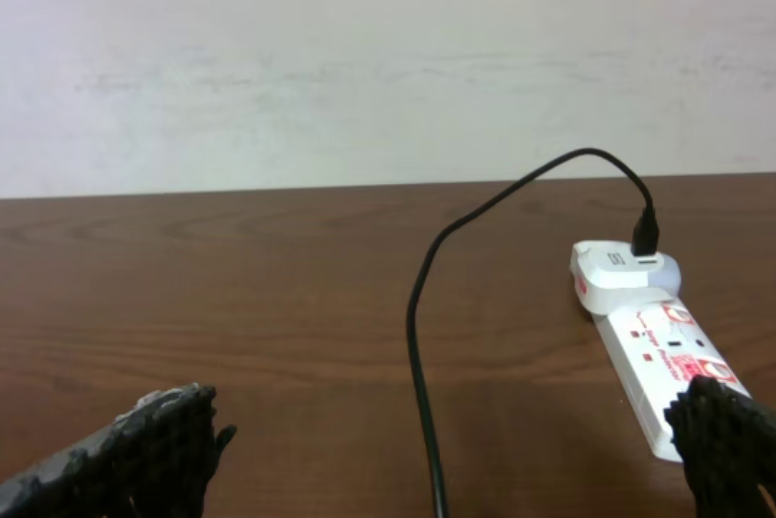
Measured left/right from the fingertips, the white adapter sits 14 cm to the right.
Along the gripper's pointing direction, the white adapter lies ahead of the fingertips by 17 cm.
